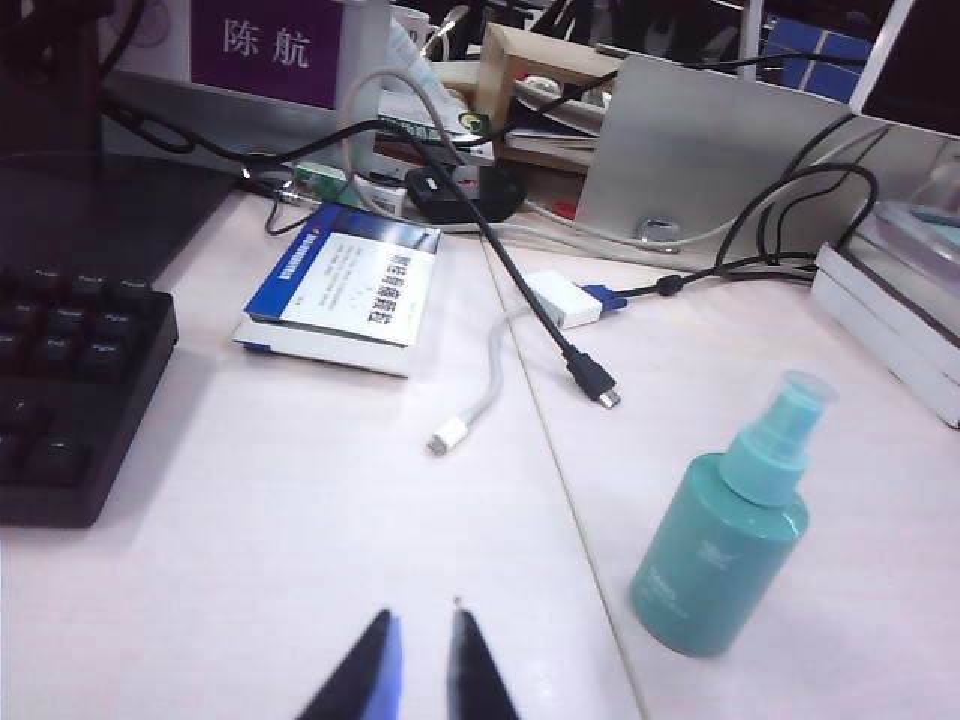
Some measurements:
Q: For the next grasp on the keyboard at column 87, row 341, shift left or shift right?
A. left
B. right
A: A
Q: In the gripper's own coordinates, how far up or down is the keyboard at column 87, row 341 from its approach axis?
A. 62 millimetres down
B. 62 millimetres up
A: A
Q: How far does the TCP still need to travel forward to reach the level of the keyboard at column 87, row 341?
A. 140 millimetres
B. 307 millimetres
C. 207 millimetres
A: C
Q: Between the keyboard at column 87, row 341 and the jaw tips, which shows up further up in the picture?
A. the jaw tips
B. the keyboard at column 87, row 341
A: B
